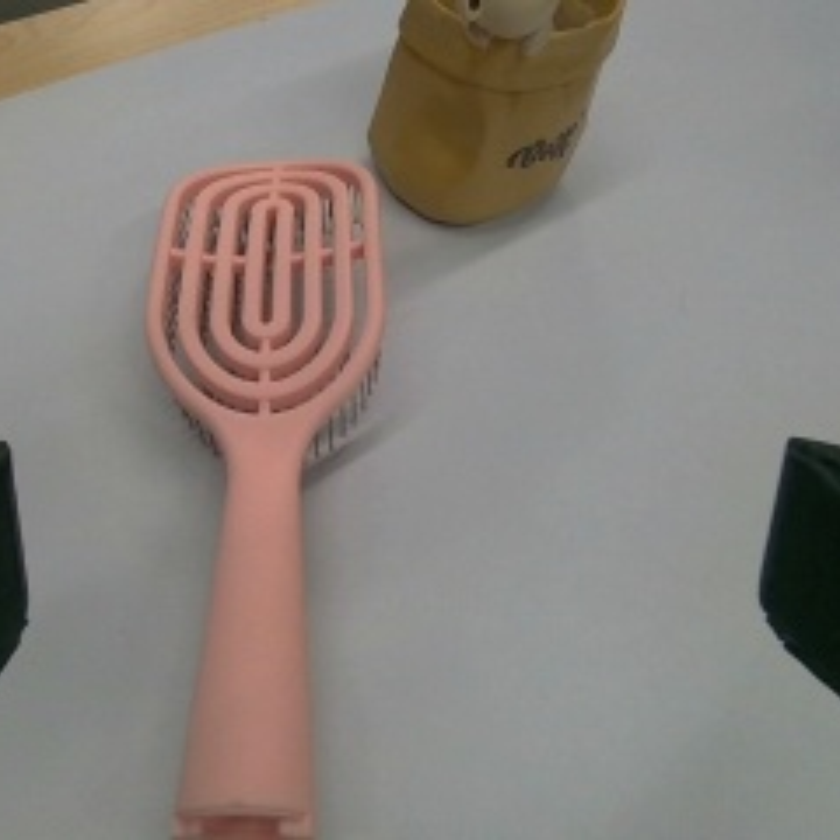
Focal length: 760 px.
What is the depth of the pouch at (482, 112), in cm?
28.2
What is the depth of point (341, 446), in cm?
24.3
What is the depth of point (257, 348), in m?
0.23
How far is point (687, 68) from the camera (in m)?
0.38
